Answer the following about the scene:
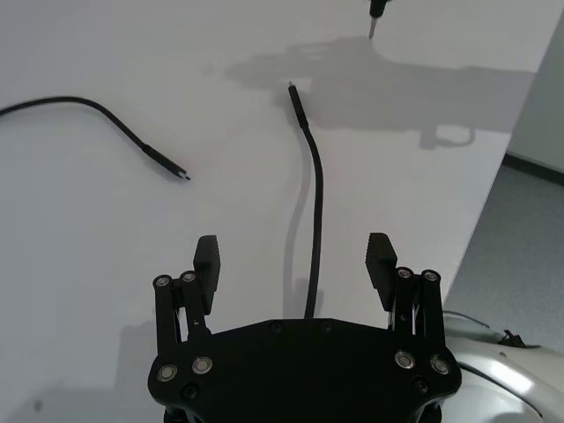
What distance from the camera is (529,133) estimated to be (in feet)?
3.895

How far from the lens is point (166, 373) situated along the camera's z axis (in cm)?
10.0

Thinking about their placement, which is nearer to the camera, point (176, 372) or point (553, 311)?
point (176, 372)

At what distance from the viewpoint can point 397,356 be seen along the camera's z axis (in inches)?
4.05

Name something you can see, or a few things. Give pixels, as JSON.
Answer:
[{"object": "data cable", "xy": [319, 203]}]

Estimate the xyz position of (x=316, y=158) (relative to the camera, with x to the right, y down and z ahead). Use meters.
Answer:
(0.027, -0.042, 0.264)

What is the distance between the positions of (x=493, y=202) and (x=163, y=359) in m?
1.427

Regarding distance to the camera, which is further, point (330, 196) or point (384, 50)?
point (384, 50)

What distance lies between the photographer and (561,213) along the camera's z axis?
4.148 feet

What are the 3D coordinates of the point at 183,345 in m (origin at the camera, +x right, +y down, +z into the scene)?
(-0.030, 0.041, 0.108)

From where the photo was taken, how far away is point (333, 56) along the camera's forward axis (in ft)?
1.051

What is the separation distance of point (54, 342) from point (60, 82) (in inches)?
8.31

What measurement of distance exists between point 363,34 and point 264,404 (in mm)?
342

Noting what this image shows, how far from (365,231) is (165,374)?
0.541 feet

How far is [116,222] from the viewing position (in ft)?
0.762

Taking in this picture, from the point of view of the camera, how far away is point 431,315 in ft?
0.428

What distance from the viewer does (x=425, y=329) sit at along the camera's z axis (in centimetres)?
12.6

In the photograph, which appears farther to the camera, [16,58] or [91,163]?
[16,58]
